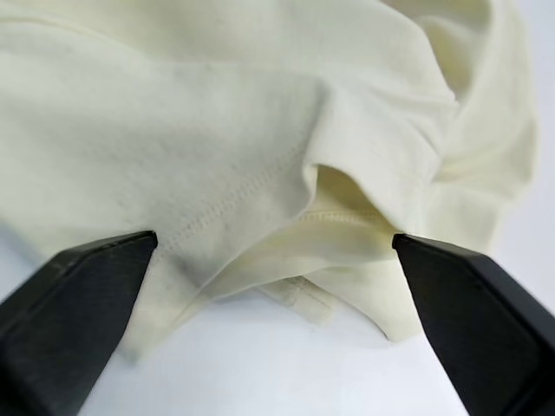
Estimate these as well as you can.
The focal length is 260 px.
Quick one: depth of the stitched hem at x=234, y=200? 9.3cm
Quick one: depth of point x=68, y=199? 8.9cm
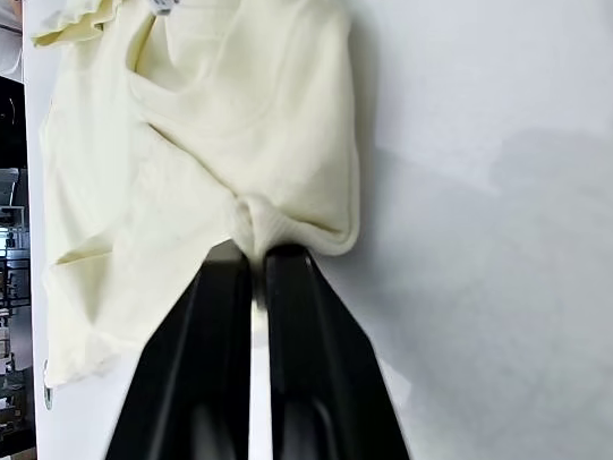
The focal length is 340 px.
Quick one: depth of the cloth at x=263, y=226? 8.1cm
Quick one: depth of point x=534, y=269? 6.8cm
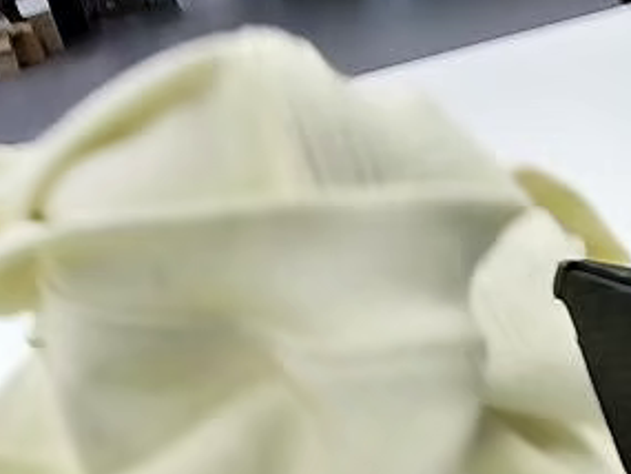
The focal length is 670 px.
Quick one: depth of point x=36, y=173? 9.6cm
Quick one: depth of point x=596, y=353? 8.9cm
